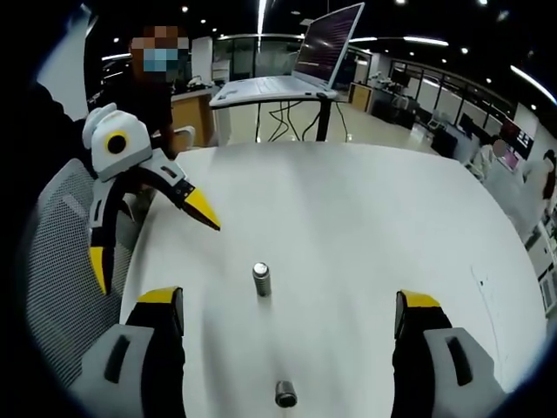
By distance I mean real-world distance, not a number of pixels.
Between point (299, 115) and point (280, 63), what's the distance? A rough figure will do. 265 centimeters
What distance separates point (318, 60) from the camera? A rough figure will do. 34 centimeters
Give an estimate of the distance between point (380, 231) and point (342, 153). A rough figure will do. 25 centimeters
how far between point (221, 253) and point (282, 67)
A rough figure will do. 576 centimeters
Quick one: depth of point (221, 253)? A rough figure will do. 22 centimeters
How far into the scene is point (280, 63), counting from the camera? A rough figure will do. 401 centimeters
